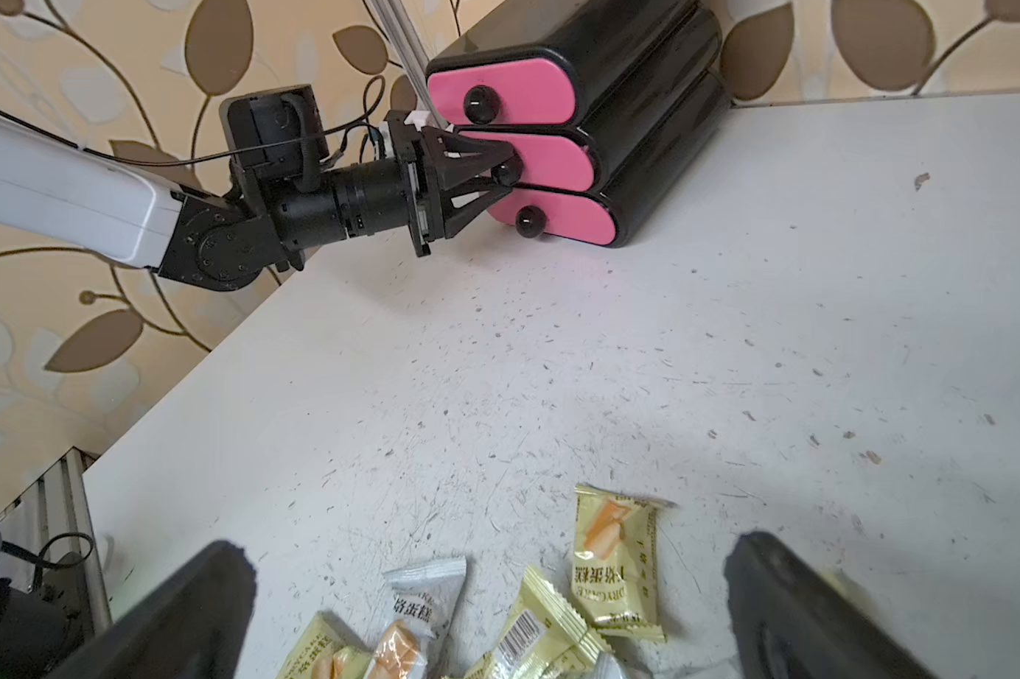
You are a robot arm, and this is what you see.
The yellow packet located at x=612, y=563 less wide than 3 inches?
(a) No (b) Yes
(b)
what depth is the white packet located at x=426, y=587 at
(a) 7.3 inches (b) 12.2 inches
(b)
